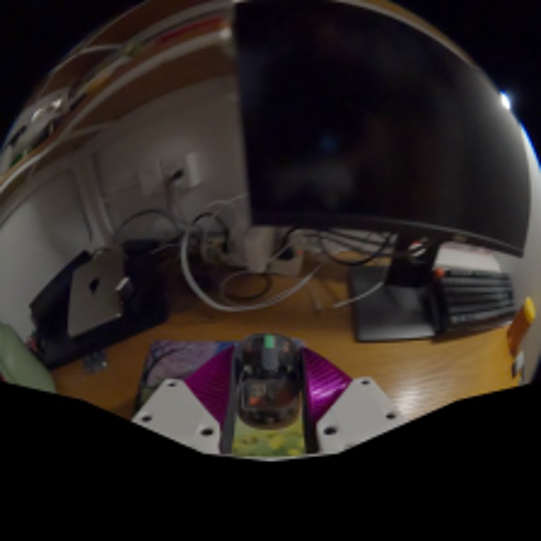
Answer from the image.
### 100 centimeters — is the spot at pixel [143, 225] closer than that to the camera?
yes

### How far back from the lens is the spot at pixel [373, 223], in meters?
0.213 meters

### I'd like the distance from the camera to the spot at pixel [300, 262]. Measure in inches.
17.7 inches

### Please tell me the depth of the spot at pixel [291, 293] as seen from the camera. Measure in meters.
0.405 meters

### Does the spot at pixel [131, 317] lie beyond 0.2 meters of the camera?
yes

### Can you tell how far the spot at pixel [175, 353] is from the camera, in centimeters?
30.2 centimeters

